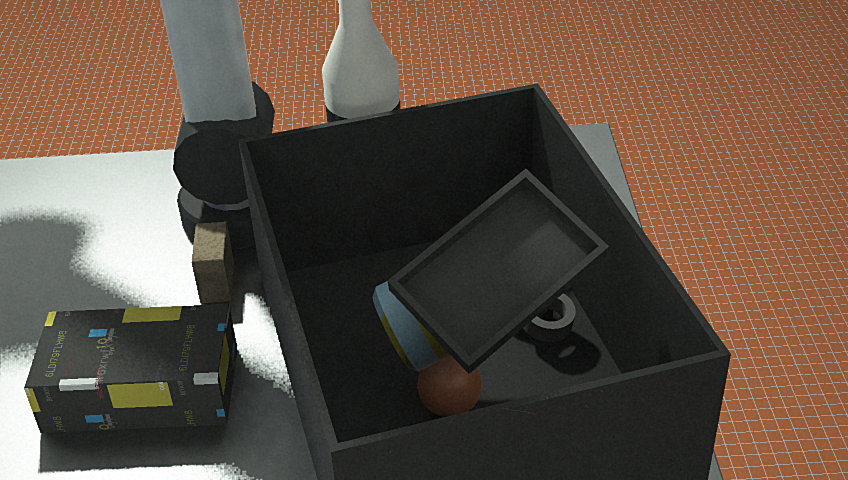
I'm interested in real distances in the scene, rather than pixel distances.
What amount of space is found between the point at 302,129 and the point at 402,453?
1.304 ft

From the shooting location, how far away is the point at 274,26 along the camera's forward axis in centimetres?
342.3

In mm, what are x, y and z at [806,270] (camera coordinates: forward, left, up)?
(2485, -826, -66)

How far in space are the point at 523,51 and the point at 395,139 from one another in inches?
86.43

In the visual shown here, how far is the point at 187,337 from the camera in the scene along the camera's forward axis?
1036 millimetres

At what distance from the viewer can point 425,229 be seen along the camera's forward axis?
3.958 feet

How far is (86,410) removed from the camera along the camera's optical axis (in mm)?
1015

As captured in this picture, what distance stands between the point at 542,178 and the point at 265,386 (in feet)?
1.142

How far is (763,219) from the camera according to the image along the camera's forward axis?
2627mm

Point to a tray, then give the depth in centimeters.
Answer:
(497, 270), 95.2 centimeters

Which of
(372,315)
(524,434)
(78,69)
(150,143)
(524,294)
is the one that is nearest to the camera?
(524,434)

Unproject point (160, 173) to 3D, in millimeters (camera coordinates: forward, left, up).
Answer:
(1340, 307, 77)

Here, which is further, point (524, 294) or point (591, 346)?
point (591, 346)

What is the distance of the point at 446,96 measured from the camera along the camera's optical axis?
3.085m

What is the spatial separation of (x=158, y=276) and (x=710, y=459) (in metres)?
0.593

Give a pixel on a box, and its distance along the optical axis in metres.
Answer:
(133, 368), 1.008 metres

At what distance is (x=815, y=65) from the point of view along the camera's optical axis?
10.298 feet

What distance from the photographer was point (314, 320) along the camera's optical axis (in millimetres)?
1130

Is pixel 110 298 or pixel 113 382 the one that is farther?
pixel 110 298
